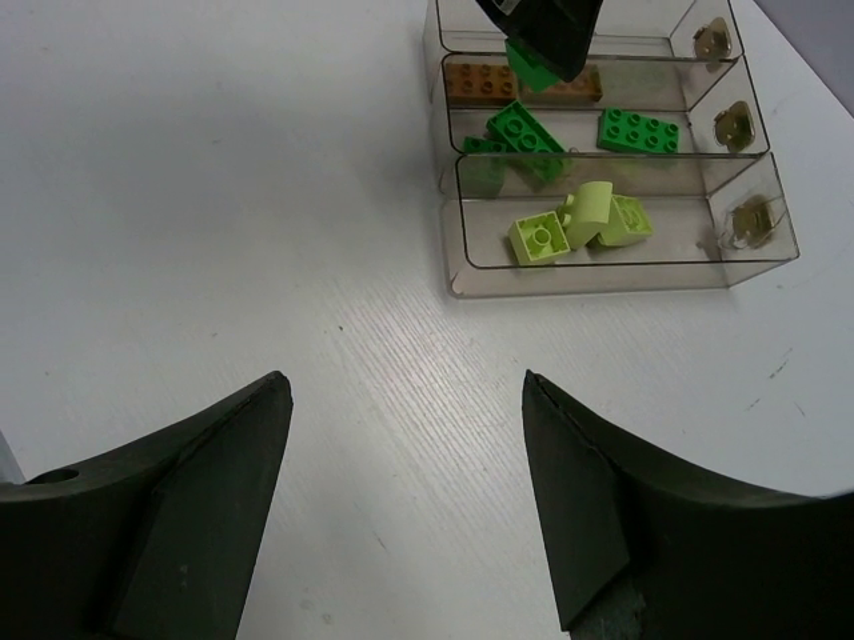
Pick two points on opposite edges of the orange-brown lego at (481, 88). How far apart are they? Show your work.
Actual size ≈ 3.4 cm
Edges: (481, 64), (481, 106)
Apparent size = 106 - 64 = 42 px
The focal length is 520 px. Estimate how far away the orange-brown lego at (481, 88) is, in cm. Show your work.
Depth = focal length · actual size / apparent size = 520 · 3.4 / 42 = 42.1 cm
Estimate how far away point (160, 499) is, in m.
0.077
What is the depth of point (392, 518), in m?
0.331
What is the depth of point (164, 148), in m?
0.372
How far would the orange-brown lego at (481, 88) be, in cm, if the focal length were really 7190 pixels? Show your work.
Depth = focal length · actual size / apparent size = 7190 · 3.4 / 42 = 582.0 cm
